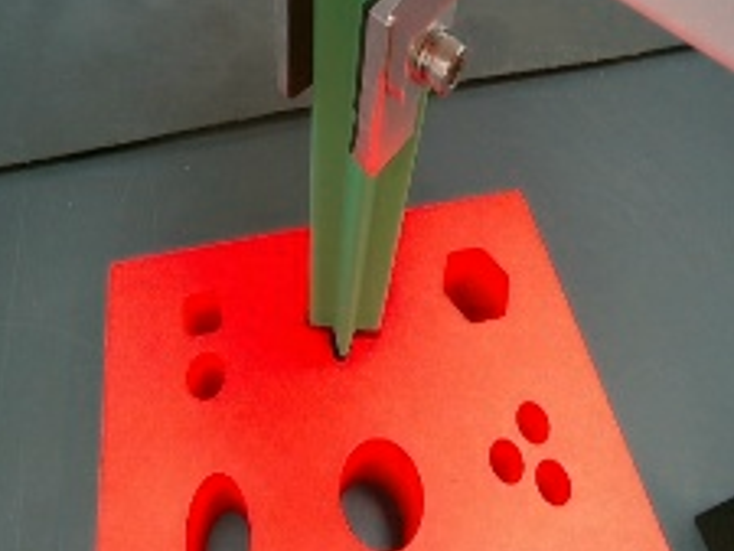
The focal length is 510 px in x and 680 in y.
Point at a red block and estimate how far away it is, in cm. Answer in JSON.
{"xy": [481, 405], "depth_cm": 23.5}
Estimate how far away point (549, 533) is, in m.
0.210
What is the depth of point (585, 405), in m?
0.235
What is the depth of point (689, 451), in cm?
27.6
